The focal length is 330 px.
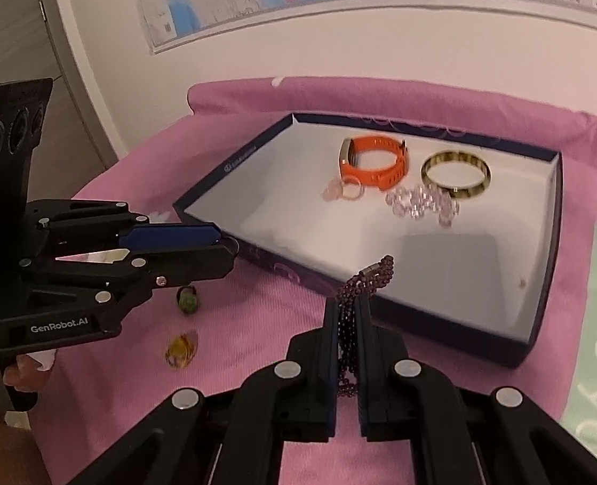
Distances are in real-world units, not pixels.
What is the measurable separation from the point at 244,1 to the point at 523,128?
0.439 m

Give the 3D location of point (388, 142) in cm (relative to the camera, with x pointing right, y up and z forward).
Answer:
(8.5, 9.6, 29.5)

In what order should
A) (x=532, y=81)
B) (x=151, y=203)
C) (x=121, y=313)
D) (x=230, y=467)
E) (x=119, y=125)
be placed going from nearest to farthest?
1. (x=230, y=467)
2. (x=121, y=313)
3. (x=532, y=81)
4. (x=151, y=203)
5. (x=119, y=125)

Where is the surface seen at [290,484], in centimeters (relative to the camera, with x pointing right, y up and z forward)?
(-0.9, -12.3, 13.3)

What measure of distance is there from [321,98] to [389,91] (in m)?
0.105

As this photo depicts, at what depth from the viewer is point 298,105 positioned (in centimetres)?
44.9

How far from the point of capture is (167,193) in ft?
1.219

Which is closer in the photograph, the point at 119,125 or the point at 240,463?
the point at 240,463

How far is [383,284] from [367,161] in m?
0.189

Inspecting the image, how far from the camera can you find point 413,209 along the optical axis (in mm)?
242

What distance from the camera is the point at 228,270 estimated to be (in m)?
0.170

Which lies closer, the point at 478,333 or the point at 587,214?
the point at 478,333

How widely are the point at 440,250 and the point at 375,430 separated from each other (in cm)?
16.8

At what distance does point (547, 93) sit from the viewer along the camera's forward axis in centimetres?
23.4

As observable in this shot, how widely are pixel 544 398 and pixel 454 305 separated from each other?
81mm

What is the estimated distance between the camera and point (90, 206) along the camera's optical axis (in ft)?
0.587

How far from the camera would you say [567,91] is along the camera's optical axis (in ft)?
0.711

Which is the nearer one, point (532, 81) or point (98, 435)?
point (98, 435)

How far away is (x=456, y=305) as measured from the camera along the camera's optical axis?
0.177 meters

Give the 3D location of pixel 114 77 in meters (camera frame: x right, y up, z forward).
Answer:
(-0.689, 0.577, 0.940)

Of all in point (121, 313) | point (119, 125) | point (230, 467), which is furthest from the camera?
point (119, 125)

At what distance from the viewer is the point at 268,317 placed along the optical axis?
213 millimetres

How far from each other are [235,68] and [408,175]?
42.2cm
